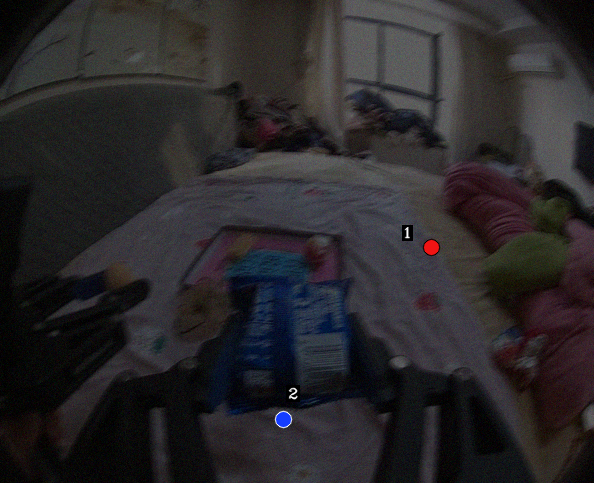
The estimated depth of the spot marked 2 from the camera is 22.4 cm.
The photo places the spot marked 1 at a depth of 55.5 cm.
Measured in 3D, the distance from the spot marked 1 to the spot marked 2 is 56.2 cm.
